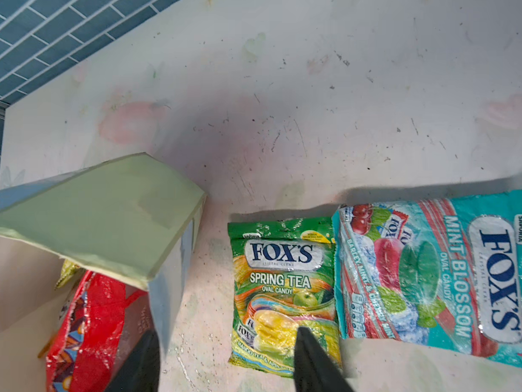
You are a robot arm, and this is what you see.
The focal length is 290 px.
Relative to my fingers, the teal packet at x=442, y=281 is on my right.
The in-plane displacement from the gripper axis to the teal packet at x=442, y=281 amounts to 19 centimeters to the right and 10 centimeters down.
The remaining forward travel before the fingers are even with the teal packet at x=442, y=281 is 12 centimeters.
